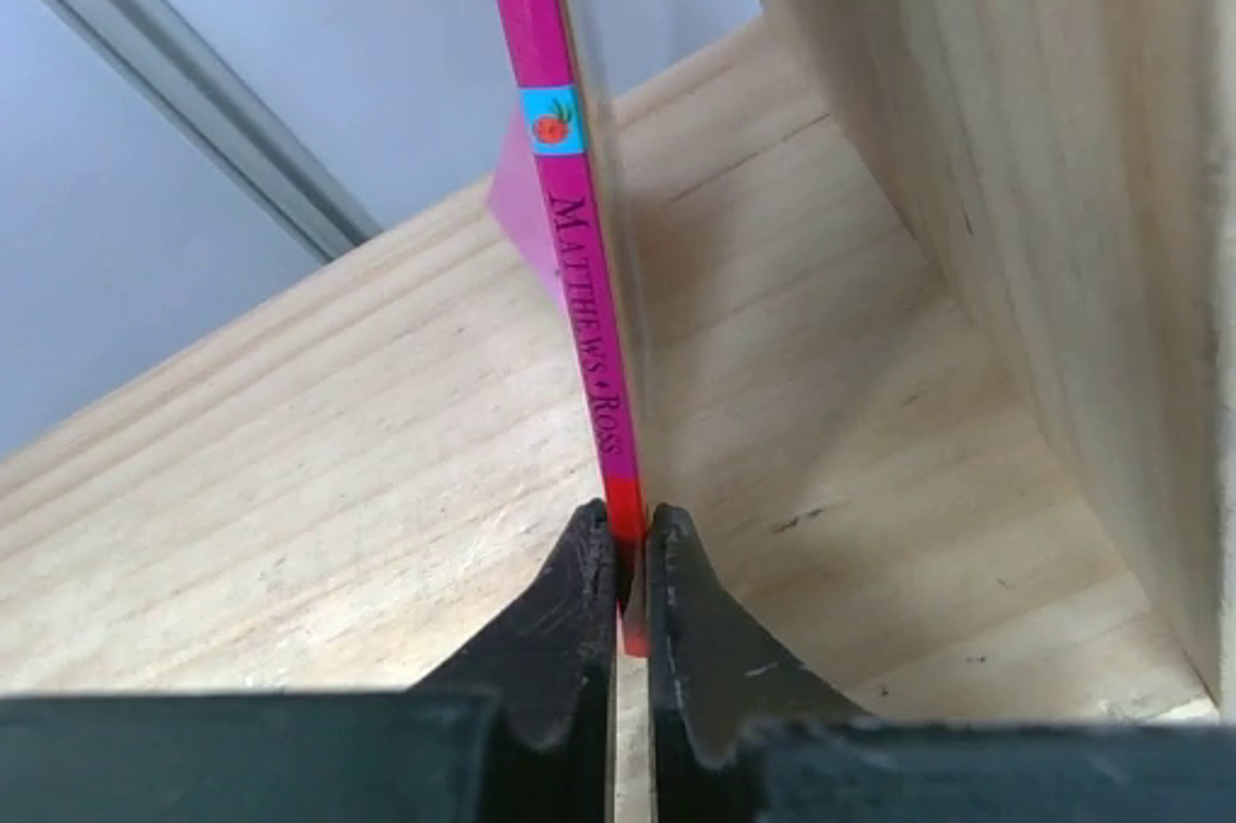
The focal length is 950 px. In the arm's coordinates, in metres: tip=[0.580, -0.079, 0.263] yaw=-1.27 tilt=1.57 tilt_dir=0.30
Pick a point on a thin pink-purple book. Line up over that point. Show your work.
Thin pink-purple book: at (564, 188)
Going straight down, the gripper lands at: (685, 589)
Error right in the picture ≈ 0.025 m, ignoring height (the point only appears left of the landing spot because of the viewpoint)
Error up in the picture ≈ -0.011 m, ignoring height (the point only appears above the landing spot because of the viewpoint)
Picture right, in the arm's axes = (cos(yaw), sin(yaw)) = (cos(-1.27), sin(-1.27)) = (0.296, -0.955)
Picture up, in the arm's axes = (-sin(yaw), cos(yaw)) = (0.955, 0.296)
Move = error right × picture right + error up × picture up = 0.025 × (0.296, -0.955) + (-0.011) × (0.955, 0.296) = (-0.003, -0.027) m
New position = tip + move = (0.580, -0.079) + (-0.003, -0.027) = (0.577, -0.106) m
Length of the move = √((-0.003)² + (-0.027)²) = 0.027 m
Lined up before moving (within 0.02 m)? 0.027 ≥ 0.02, so no
